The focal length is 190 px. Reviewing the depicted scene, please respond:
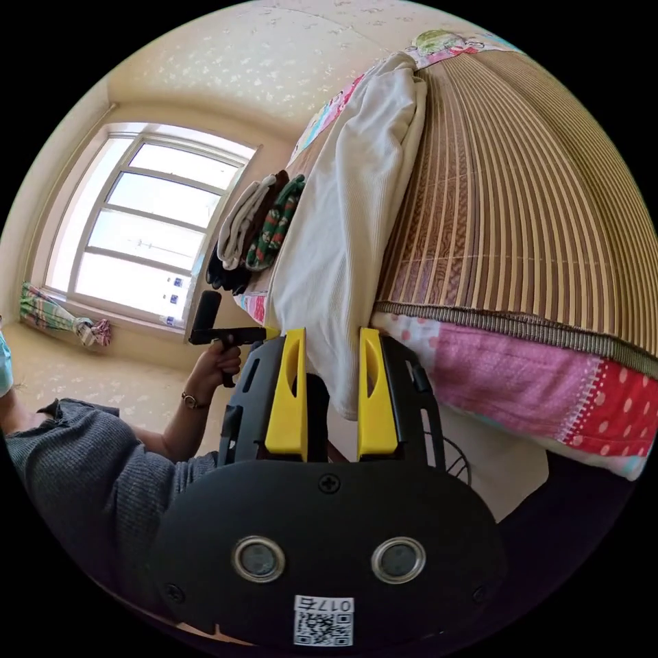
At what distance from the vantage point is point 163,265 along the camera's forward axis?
1.109m

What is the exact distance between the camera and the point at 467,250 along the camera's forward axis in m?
0.100

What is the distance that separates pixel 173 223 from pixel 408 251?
180.6cm

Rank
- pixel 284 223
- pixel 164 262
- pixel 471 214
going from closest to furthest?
1. pixel 471 214
2. pixel 284 223
3. pixel 164 262

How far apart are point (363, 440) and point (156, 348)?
1.712 metres

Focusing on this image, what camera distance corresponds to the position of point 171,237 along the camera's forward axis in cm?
110.7

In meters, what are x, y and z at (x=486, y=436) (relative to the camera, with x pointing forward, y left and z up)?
(0.418, -0.495, -0.310)

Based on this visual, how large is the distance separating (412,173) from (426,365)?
203 mm

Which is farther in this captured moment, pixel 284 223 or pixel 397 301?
pixel 284 223

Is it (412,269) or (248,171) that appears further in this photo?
(248,171)

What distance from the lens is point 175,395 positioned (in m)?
0.946

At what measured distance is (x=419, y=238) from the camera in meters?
0.135

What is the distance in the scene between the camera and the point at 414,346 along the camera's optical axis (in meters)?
0.133

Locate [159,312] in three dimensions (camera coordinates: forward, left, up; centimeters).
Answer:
(114.5, 130.1, 18.4)

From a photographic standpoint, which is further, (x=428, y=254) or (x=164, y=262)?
(x=164, y=262)

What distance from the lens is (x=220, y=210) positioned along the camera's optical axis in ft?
3.933

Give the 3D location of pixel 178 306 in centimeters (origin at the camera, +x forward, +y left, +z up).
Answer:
(121.4, 114.7, 23.1)

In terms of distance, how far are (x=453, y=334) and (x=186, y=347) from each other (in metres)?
1.661

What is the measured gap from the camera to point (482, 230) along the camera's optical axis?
0.091m

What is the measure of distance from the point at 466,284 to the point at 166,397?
4.491ft

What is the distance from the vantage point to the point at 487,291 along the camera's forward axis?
0.087 metres

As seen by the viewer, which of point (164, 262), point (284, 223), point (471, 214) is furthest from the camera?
point (164, 262)

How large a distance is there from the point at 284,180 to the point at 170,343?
4.652ft
